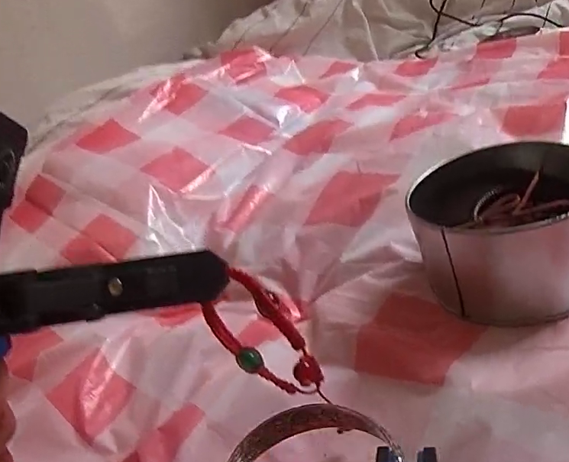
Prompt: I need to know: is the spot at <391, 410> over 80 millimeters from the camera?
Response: yes

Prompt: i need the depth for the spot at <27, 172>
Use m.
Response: 0.469

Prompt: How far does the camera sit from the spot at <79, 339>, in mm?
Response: 351

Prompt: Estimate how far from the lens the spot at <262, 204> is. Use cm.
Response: 40.6

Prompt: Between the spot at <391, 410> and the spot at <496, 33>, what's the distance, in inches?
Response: 23.5

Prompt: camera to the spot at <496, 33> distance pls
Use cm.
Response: 58.5

